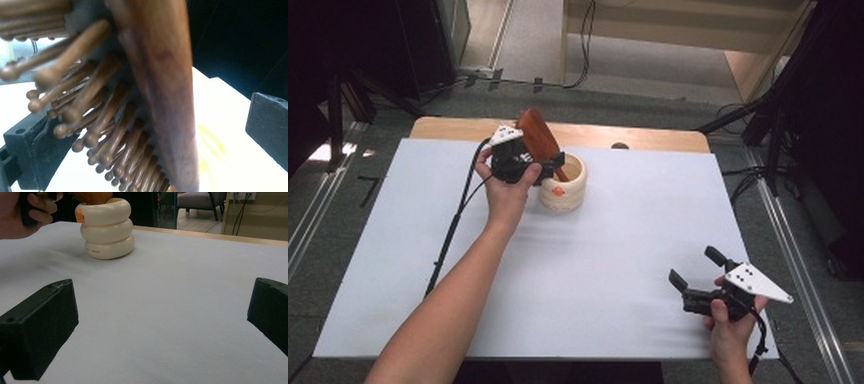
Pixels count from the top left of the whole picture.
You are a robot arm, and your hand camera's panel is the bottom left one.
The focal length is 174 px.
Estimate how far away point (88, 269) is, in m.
0.315
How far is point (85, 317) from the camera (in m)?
0.212
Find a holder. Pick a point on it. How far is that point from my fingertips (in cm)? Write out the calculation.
Where the fingertips would meet: pixel (164, 301), depth ≈ 11.2 cm
Holder: pixel (106, 228), depth ≈ 30.8 cm
Forward = object depth − fingertip depth = 30.8 − 11.2 = 19.6 cm
Right of the fingertips ≈ -8.6 cm
Down from the fingertips ≈ -11.5 cm
Straight-line distance = √(forward² + right² + down²) = √(19.6² + (-8.6)² + (-11.5)²) = 24.3 cm
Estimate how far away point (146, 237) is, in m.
0.447
